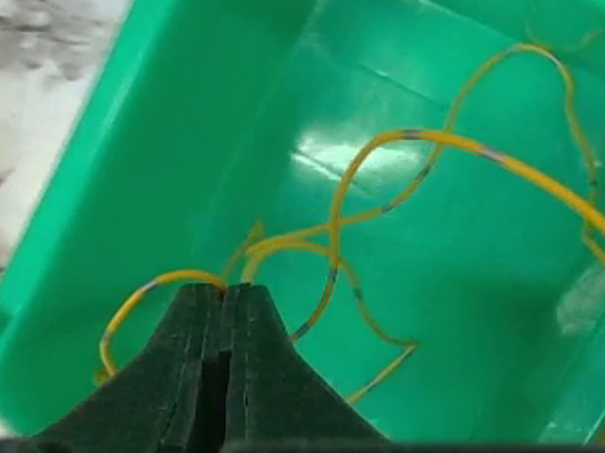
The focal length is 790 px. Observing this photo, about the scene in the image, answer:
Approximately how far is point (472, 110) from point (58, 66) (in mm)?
135

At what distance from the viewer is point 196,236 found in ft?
0.778

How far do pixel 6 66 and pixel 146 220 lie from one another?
102 mm

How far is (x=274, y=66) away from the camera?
0.738 feet

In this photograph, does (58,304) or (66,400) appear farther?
(66,400)

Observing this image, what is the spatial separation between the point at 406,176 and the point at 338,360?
0.057 metres

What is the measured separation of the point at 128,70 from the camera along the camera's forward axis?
161 millimetres

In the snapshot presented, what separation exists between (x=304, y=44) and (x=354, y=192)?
4.6 cm

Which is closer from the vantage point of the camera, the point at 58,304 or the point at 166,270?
the point at 58,304

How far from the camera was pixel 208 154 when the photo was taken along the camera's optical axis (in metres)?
0.215

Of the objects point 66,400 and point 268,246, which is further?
point 268,246

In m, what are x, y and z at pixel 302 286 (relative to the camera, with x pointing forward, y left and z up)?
(0.233, 0.000, -0.018)

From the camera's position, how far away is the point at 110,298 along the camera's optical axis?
20.7 cm

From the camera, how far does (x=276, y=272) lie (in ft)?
0.772

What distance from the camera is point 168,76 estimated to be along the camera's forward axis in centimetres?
17.3

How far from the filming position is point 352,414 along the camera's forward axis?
8.6 centimetres

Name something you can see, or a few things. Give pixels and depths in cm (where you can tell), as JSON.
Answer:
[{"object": "green plastic bin", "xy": [114, 196], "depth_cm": 18.0}, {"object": "curled yellow-orange wire", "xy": [514, 166]}]

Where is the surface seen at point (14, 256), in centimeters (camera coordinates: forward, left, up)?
(17.2, 6.4, -0.7)
